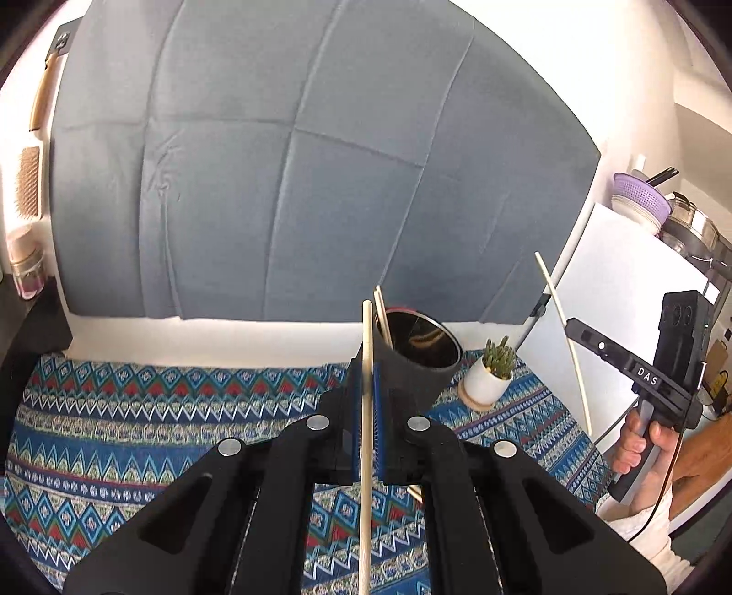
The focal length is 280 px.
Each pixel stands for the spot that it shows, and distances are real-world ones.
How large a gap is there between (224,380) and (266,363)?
152 millimetres

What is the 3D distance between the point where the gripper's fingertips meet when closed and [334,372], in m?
0.309

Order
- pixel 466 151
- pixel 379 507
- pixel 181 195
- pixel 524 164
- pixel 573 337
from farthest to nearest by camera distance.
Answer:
pixel 524 164, pixel 466 151, pixel 181 195, pixel 379 507, pixel 573 337

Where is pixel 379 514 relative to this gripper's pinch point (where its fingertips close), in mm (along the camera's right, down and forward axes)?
(17, 207, 119)

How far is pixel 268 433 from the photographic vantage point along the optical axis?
296 mm

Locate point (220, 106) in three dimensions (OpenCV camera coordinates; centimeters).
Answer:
(-17.5, -23.2, 24.9)

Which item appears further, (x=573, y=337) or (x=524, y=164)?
(x=524, y=164)

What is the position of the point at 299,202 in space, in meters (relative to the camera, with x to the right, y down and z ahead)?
(-0.090, -0.132, 0.363)

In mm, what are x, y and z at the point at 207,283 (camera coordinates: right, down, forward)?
(-237, -24, 379)

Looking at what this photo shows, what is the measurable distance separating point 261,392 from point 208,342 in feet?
0.521

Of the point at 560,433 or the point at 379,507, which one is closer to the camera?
the point at 379,507

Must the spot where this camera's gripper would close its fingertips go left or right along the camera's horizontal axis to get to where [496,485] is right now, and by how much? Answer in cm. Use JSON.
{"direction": "right", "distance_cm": 3.5}

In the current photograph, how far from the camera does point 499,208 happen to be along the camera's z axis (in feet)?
1.660

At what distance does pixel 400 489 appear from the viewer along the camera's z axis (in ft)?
0.931

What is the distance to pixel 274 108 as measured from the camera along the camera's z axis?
10.90 inches

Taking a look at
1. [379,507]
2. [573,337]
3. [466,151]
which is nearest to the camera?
[573,337]

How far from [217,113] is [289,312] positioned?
333 millimetres

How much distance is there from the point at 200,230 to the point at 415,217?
33.1 centimetres

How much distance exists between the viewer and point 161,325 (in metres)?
0.377

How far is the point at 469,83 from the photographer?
0.333 meters

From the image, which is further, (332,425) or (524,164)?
(524,164)

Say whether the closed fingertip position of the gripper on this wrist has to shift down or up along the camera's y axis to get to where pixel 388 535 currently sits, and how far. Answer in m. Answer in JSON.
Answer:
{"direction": "down", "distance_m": 0.224}

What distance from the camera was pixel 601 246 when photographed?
63.2 cm

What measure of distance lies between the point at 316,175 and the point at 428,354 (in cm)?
27.5

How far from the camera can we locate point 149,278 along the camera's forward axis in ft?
1.089

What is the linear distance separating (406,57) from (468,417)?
0.567 meters

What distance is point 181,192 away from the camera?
291 millimetres
